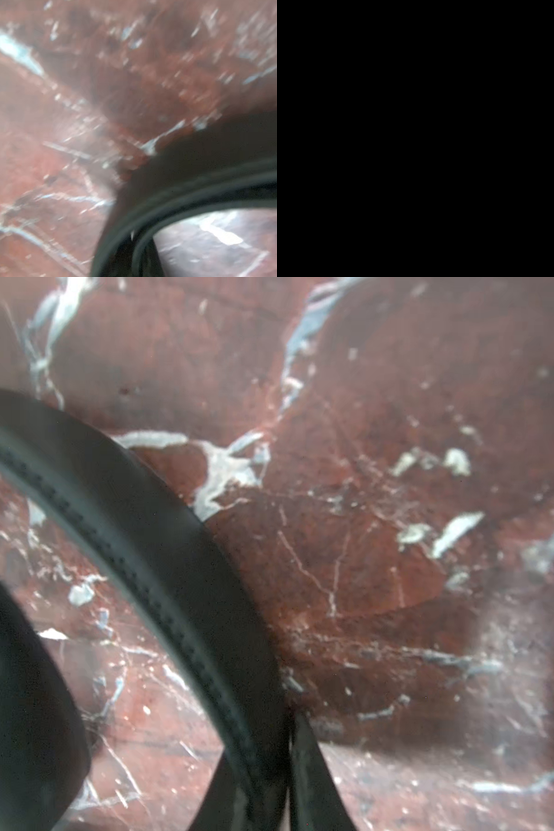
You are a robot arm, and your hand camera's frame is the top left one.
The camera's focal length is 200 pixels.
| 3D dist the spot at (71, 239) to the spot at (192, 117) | 9.9 cm |
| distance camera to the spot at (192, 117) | 7.7 cm |
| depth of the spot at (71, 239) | 12.0 cm |
